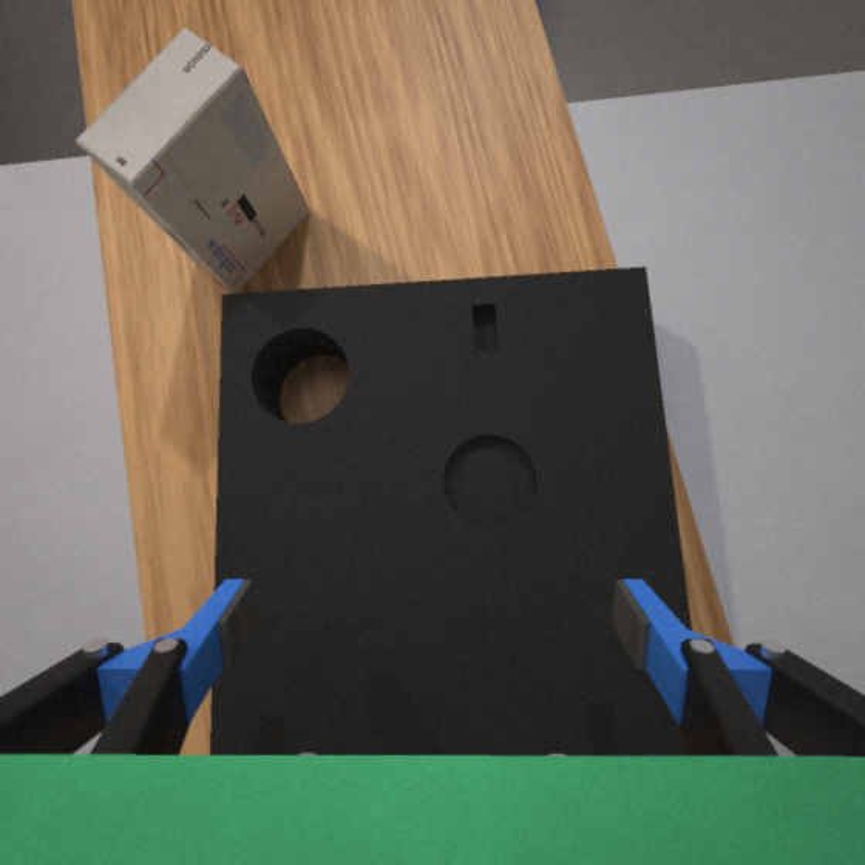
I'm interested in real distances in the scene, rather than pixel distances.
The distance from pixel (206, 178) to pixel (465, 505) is 0.15 metres.
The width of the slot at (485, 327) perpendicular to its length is 0.01 metres.
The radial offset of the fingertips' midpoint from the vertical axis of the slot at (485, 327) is 0.10 metres.
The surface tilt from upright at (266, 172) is 0 degrees.
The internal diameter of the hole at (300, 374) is 0.04 metres.
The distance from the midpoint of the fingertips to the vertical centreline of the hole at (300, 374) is 0.09 metres.
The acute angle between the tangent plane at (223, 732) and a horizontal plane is 0 degrees.
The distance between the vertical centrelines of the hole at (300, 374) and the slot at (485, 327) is 0.07 metres.
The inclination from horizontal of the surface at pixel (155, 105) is 0 degrees.
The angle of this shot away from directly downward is 11 degrees.
